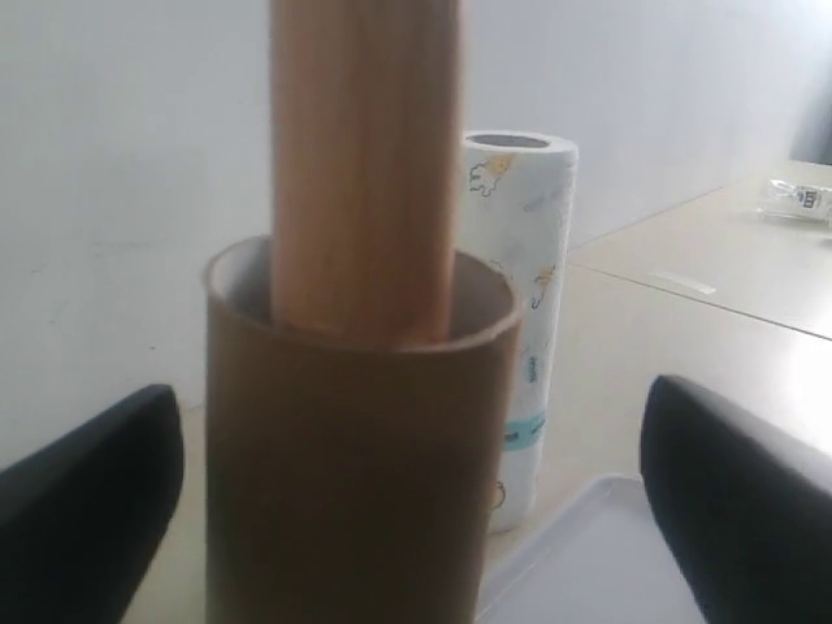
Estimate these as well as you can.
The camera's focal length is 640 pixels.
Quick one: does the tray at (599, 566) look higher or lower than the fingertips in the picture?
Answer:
In the picture, the tray at (599, 566) appears lower than the fingertips.
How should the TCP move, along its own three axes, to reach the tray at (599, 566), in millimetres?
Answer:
In the gripper frame, the offset from the fingertips to the tray at (599, 566) is 111 millimeters to the right, 225 millimeters down and 204 millimeters forward.
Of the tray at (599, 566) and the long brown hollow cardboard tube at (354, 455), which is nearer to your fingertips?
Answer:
It's the long brown hollow cardboard tube that's closer.
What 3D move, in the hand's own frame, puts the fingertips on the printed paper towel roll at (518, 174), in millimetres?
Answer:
53 millimeters to the right, 7 millimeters up and 235 millimeters forward to get there.
